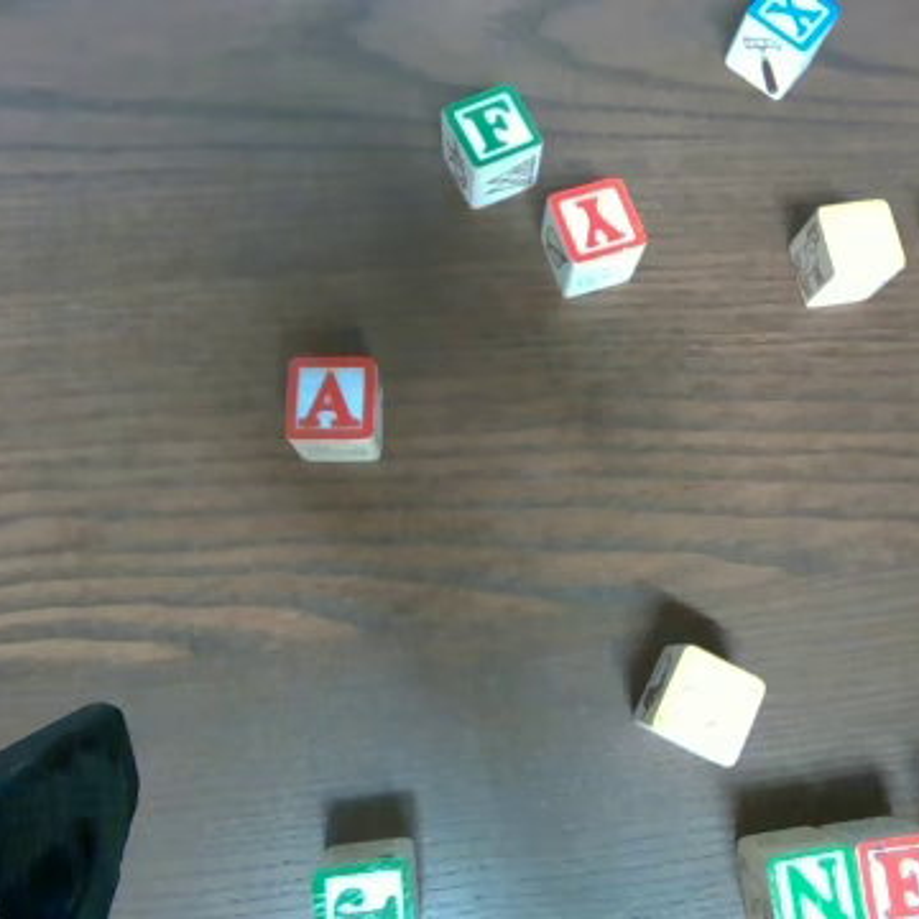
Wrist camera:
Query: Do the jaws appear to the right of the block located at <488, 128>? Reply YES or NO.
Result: YES
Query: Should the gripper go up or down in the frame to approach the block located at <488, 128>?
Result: Up
